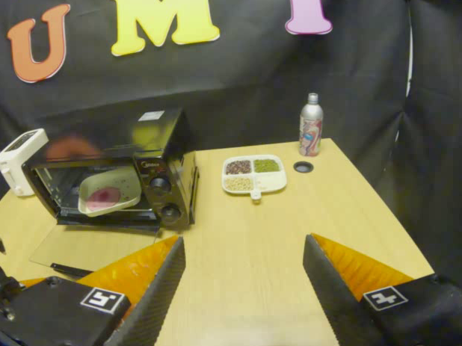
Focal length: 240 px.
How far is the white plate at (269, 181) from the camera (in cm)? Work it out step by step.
Actual size ≈ 15.9 cm
Opposite edges: (221, 177), (285, 177)
Apparent size = 285 − 221 = 64 px
Depth = focal length × actual size / apparent size = 240 × 15.9 / 64 = 59.6 cm
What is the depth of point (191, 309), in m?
0.280
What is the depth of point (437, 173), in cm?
60.4
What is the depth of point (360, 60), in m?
0.683
